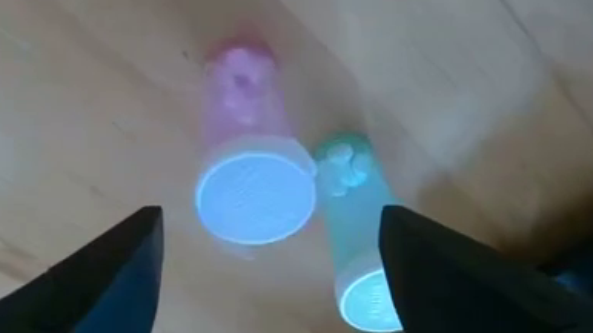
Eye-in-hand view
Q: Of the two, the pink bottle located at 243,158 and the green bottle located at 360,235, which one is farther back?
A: the green bottle
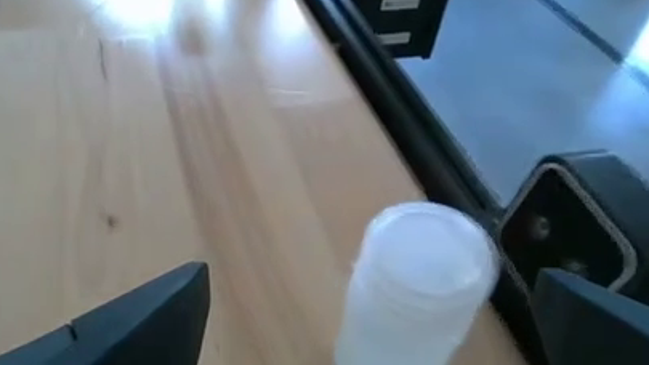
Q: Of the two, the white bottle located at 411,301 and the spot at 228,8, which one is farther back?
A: the spot at 228,8
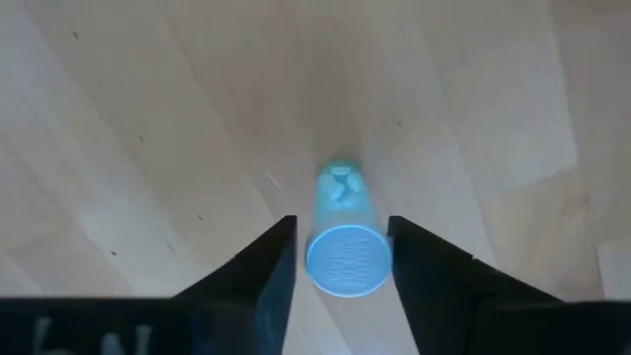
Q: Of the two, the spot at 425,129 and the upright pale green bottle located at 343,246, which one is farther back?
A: the spot at 425,129
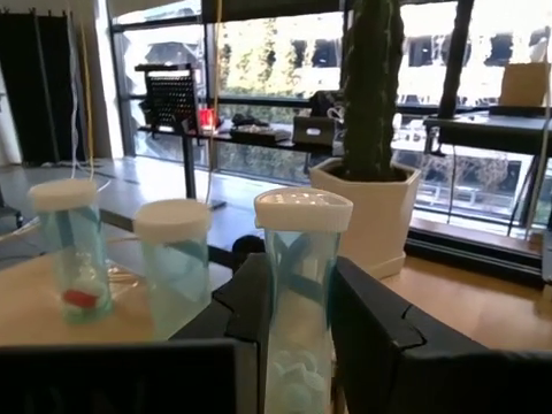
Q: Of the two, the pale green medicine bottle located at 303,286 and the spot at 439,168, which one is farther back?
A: the spot at 439,168
